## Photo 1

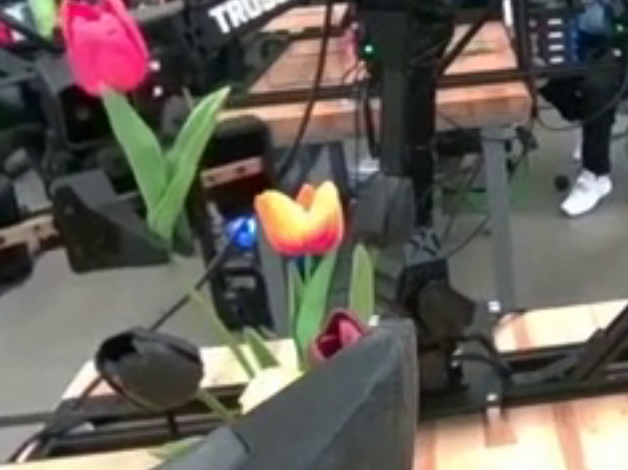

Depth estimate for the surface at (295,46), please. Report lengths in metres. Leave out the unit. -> 2.61
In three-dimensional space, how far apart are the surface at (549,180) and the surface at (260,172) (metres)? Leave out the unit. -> 3.17
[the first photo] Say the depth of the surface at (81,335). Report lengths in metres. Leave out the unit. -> 3.11
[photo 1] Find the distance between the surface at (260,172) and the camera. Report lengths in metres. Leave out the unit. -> 0.58
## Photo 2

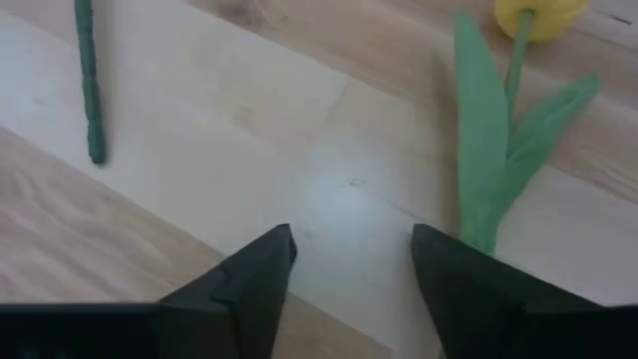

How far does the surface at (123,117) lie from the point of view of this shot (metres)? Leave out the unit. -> 0.12
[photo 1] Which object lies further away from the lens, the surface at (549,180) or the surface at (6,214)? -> surface at (549,180)
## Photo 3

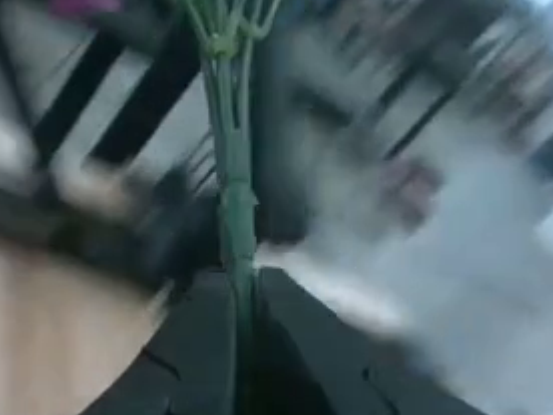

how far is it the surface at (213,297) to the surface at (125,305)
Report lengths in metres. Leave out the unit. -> 0.50
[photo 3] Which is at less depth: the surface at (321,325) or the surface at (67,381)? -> surface at (321,325)
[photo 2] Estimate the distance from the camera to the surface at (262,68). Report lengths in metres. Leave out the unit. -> 0.13
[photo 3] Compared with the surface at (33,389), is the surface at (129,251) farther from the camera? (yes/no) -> Yes.
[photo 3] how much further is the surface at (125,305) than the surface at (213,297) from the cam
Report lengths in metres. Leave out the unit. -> 0.48
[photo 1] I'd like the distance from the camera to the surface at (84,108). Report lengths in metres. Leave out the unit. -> 0.55
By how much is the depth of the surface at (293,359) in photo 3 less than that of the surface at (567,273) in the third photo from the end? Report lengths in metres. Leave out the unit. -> 2.69
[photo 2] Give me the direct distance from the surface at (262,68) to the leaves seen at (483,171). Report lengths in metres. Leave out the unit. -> 0.09
